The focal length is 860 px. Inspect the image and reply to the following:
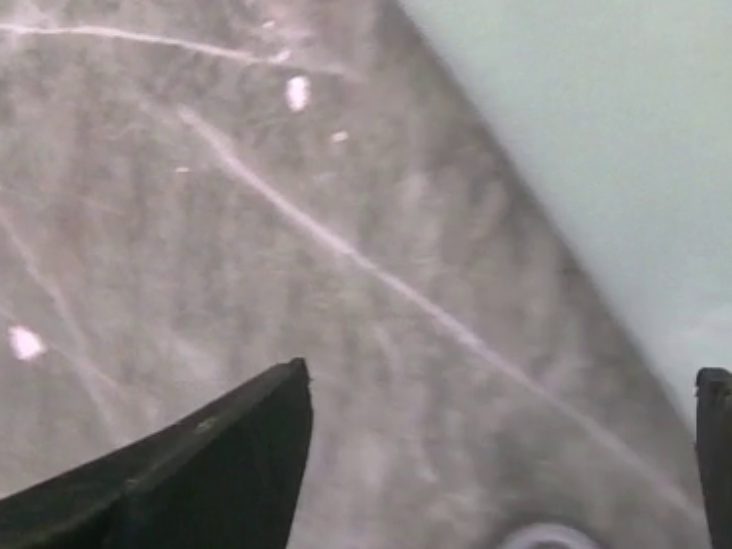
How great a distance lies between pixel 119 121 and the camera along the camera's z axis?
9.57 inches

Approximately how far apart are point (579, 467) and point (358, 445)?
0.06 metres

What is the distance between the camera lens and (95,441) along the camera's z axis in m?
0.26

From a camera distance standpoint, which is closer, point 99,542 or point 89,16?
point 99,542

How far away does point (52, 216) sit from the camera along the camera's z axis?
253 millimetres

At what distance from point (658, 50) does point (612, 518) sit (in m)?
0.13

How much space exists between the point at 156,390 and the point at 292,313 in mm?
46

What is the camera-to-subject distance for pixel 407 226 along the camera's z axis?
0.23 metres

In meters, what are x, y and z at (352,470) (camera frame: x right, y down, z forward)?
(-0.003, 0.054, 0.242)

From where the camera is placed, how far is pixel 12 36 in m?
0.25

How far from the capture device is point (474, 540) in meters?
0.23

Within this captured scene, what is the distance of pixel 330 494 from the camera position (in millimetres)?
245

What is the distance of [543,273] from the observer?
0.22 m

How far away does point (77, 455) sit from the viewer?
26.3cm

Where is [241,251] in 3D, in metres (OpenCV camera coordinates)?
(-0.032, -0.006, 0.240)

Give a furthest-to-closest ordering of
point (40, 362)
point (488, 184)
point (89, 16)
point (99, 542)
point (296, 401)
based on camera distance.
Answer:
point (40, 362), point (89, 16), point (488, 184), point (296, 401), point (99, 542)

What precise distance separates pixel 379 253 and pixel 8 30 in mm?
115

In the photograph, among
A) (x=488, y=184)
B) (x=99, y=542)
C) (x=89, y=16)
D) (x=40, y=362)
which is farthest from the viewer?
(x=40, y=362)

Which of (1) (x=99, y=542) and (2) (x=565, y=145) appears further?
(2) (x=565, y=145)

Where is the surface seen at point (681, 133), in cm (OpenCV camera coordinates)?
(5.9, -2.7, 15.4)

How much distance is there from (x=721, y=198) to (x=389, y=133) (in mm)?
95

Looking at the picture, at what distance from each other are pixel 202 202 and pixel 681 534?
0.16m

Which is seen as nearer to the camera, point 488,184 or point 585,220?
point 585,220
